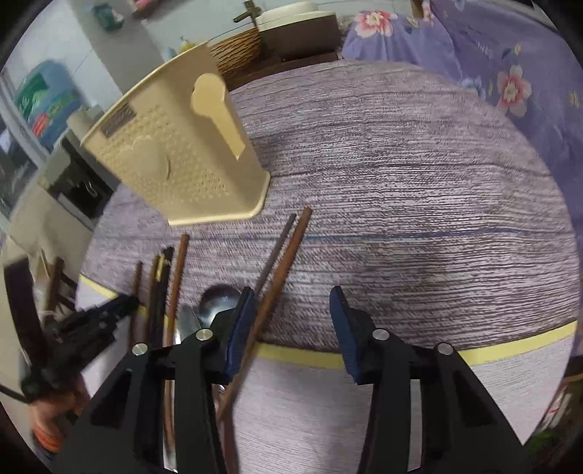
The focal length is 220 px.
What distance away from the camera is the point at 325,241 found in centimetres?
17.4

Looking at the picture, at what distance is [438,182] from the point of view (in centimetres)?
16.6

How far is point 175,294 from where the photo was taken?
7.47 inches

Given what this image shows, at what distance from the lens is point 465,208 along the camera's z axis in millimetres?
143

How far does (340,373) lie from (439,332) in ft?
0.23

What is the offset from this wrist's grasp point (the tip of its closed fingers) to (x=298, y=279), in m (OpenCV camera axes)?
(0.004, -0.004, 0.035)

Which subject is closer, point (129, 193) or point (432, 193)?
point (432, 193)

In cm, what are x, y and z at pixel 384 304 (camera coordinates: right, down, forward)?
(6.1, 4.5, 13.4)

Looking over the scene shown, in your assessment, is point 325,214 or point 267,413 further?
point 325,214

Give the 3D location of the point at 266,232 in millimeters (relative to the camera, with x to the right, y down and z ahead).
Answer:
(-23, -2, 197)

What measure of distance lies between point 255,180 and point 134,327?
21.0cm

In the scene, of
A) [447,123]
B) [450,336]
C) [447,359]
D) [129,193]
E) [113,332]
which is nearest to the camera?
[447,359]

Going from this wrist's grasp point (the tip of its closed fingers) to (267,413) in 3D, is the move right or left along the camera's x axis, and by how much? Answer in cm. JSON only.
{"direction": "left", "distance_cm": 1.8}

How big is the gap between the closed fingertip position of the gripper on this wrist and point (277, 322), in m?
0.04

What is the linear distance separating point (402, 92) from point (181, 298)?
0.39 m

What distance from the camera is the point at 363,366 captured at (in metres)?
0.06

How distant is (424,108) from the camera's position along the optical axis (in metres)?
0.22

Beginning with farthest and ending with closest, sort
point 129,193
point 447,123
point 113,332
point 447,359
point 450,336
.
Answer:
1. point 129,193
2. point 447,123
3. point 113,332
4. point 450,336
5. point 447,359

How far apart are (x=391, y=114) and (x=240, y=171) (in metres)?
0.20

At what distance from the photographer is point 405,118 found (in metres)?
0.22

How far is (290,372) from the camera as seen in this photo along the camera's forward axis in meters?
0.13

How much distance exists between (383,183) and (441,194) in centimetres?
5.4

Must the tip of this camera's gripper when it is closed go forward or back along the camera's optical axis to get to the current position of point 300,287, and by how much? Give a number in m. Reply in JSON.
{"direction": "forward", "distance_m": 0.032}

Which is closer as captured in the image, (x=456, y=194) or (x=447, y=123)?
(x=456, y=194)

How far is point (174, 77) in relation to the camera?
0.313 feet

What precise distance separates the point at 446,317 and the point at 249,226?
17.9 centimetres

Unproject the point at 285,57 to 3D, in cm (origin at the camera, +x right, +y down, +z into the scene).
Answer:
(-2.0, -53.8, 52.1)
